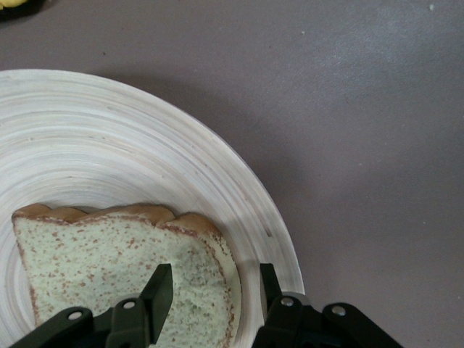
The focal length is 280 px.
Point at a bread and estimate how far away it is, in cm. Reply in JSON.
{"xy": [102, 275], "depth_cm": 17.8}
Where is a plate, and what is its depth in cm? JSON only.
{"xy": [130, 144], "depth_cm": 16.8}
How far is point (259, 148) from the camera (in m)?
0.19
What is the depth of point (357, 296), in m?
0.20
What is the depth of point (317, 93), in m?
0.18
